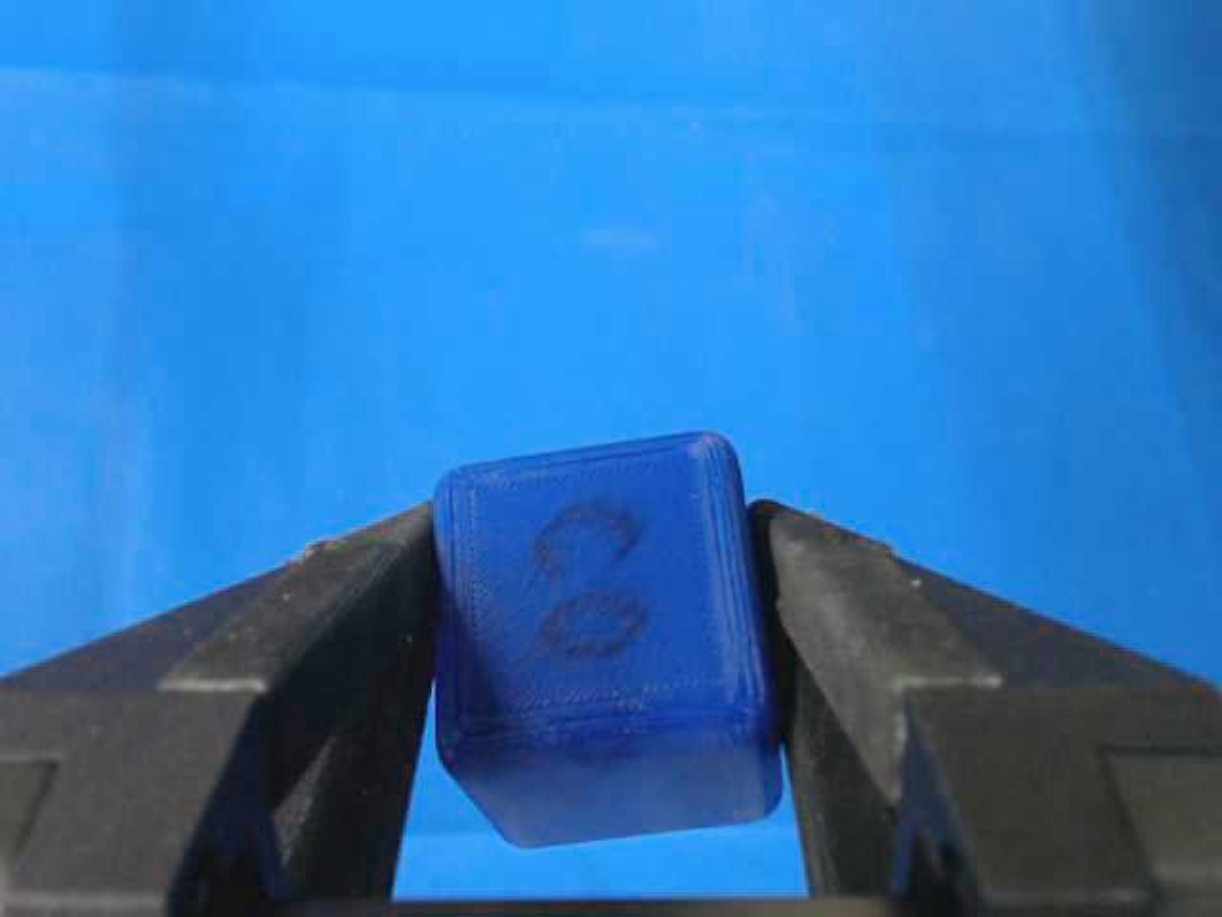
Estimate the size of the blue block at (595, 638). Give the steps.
Actual span ≈ 4.6 cm
Opposite edges: (573, 452), (619, 835)
Span in the image = √((619 − 573)² + (835 − 452)²) = 386 px
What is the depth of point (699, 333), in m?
0.45
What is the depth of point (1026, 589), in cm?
41.8
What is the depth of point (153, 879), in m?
0.08
